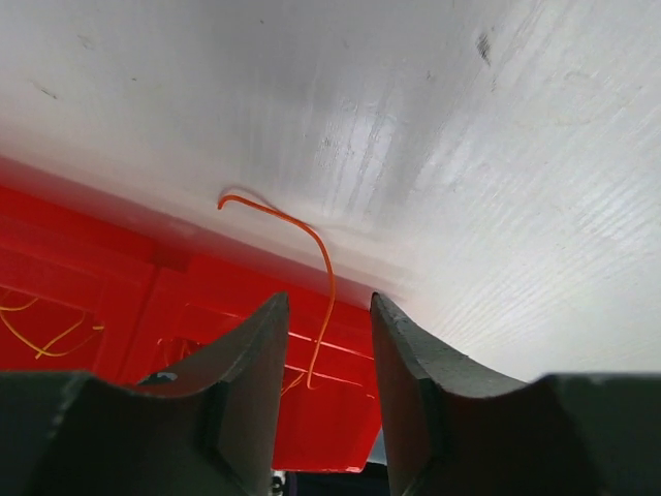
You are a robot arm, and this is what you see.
A string stretched from the surface at 614,96 to the surface at 429,267 would measure 9.4 cm.
Between the surface at 614,96 and the surface at 22,285, the more distant from the lens is the surface at 22,285.
The photo places the surface at 447,346 at a depth of 9.4 cm.
The photo places the surface at 429,267 at a depth of 17.3 cm.
The camera depth at the surface at 451,322 is 21.7 cm.
